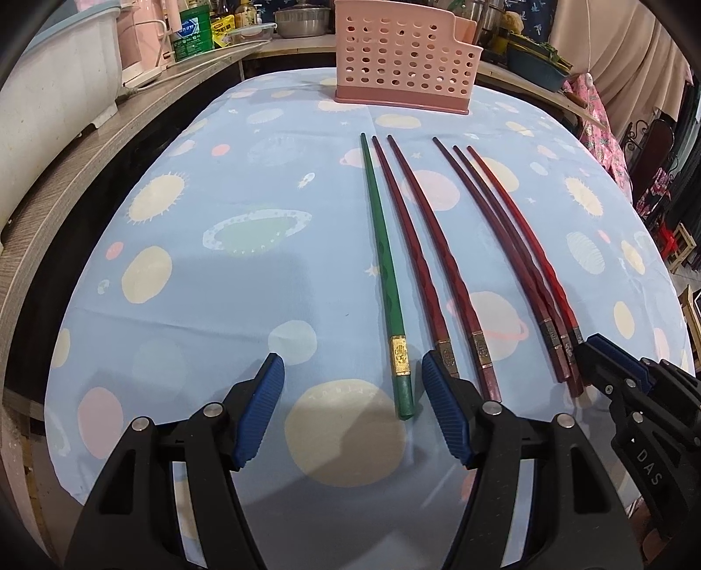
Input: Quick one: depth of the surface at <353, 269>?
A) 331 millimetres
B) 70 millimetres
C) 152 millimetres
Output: C) 152 millimetres
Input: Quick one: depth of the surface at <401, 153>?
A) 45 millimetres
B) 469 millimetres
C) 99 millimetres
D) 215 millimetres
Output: D) 215 millimetres
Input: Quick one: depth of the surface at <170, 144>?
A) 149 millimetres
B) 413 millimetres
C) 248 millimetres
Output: C) 248 millimetres
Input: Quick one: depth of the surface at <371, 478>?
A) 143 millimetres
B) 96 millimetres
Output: B) 96 millimetres
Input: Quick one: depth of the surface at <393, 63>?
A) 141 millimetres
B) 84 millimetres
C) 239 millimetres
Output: C) 239 millimetres
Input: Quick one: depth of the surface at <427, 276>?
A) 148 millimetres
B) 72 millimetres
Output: A) 148 millimetres
